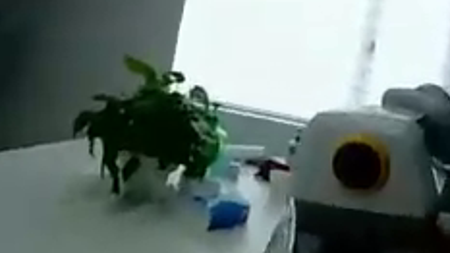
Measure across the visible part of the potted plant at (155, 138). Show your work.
Actual size ~ 35.2 cm
Edge pixels: (104, 95), (202, 177)
Size in the image = sqrt((202 - 104)**2 + (177 - 95)**2) = 128 px
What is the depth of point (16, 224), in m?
0.71
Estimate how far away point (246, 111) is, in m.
2.62
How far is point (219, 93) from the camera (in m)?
2.66
